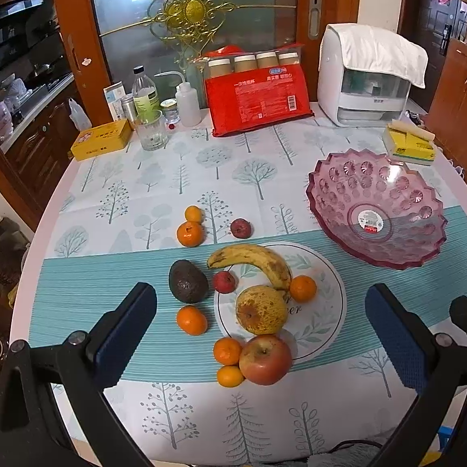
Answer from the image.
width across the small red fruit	3.8 centimetres
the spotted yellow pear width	6.9 centimetres
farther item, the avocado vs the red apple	the avocado
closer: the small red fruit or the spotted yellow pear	the spotted yellow pear
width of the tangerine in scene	4.1 centimetres
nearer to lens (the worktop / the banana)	the banana
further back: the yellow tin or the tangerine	the yellow tin
